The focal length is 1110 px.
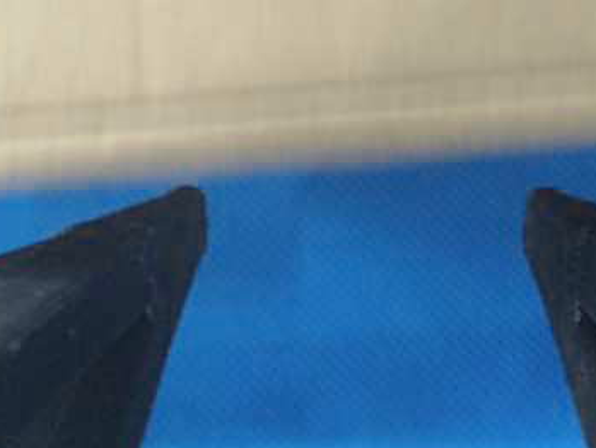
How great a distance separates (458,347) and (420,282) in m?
0.013

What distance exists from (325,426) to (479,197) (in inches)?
1.85

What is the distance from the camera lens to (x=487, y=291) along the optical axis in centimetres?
18.7

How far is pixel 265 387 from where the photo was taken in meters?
0.189

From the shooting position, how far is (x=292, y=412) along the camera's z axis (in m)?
0.190

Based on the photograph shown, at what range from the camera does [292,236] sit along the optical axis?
0.184 m

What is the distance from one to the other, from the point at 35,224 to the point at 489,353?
0.258 feet

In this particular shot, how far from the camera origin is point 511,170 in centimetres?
18.4

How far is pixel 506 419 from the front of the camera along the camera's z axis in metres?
0.192

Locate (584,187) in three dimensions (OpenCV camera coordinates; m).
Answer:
(0.049, -0.006, 0.186)

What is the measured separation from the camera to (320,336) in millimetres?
187

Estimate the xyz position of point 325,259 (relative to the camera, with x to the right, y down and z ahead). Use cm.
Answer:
(0.5, 0.6, 18.5)

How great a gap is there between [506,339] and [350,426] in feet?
0.100

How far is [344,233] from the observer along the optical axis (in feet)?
0.604

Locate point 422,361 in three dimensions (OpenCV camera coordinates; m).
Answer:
(0.021, 0.023, 0.189)

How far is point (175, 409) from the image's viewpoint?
189mm

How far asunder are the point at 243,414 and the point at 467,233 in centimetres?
4.9
